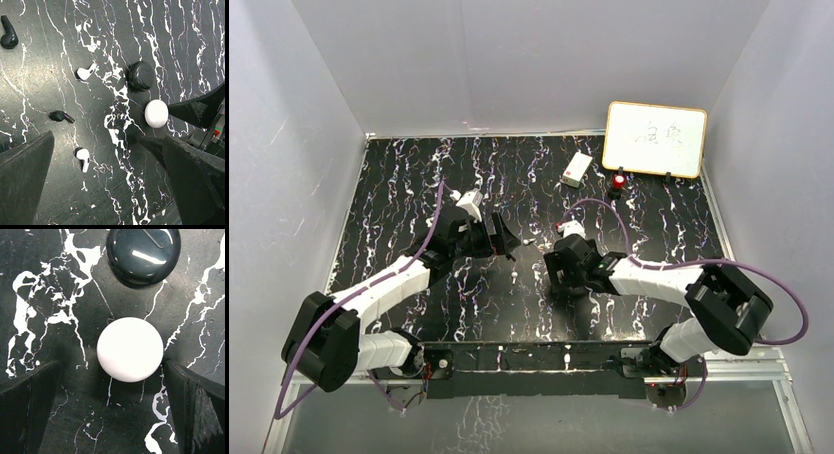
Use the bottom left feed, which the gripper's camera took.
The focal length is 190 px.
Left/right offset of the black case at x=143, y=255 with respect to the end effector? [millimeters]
About 22 mm to the right, I think.
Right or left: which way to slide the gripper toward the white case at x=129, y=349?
Going by the photo, right.
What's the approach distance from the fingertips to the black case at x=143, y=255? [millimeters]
About 35 mm.
